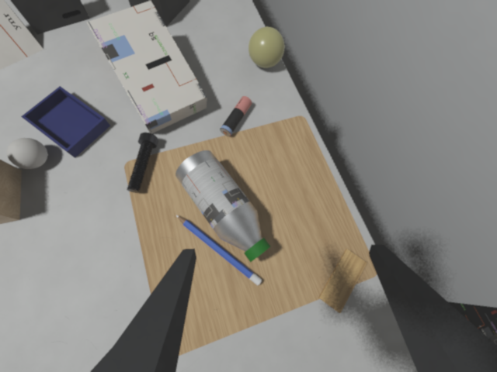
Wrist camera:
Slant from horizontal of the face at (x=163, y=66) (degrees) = 13
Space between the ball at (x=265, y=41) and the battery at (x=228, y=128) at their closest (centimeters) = 6.3
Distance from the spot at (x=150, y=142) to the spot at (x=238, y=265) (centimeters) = 20.0
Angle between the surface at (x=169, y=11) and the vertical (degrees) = 0
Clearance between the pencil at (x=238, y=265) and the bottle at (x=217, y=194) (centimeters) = 1.2
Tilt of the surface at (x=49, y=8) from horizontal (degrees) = 90
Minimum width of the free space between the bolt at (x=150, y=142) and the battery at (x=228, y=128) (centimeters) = 8.7
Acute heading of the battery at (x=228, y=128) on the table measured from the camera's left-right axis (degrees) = 61
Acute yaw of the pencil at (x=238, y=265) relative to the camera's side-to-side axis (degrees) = 37
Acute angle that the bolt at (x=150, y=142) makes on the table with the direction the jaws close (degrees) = 81
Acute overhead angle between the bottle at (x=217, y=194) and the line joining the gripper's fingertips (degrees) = 54
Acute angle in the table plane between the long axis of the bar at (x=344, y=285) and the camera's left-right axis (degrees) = 54
